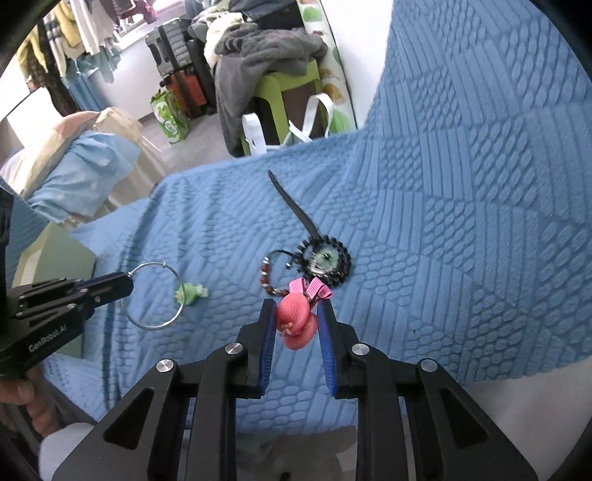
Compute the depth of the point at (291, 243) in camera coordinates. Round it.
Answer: The range from the camera to the point at (291, 243) is 9 in.
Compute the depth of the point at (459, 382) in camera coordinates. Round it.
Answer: The range from the camera to the point at (459, 382) is 5 in.
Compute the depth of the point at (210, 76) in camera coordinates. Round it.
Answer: The range from the camera to the point at (210, 76) is 42 in.
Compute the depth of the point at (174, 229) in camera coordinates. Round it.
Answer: The range from the camera to the point at (174, 229) is 11 in.
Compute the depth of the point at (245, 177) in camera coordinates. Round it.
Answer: The range from the camera to the point at (245, 177) is 12 in.
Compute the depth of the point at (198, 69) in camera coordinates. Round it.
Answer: The range from the camera to the point at (198, 69) is 40 in.
